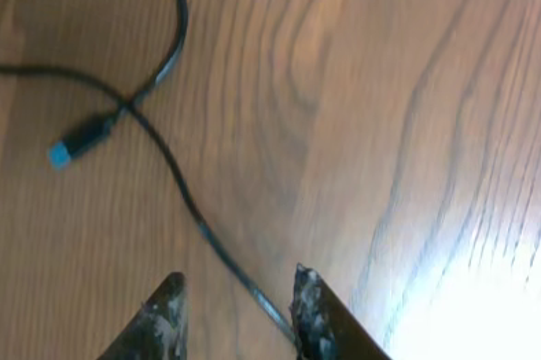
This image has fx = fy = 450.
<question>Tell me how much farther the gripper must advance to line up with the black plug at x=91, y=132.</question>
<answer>roughly 176 mm</answer>
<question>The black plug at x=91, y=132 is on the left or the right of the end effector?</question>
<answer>left</answer>
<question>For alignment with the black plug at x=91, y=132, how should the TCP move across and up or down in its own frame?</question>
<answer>85 mm to the left / 24 mm down</answer>
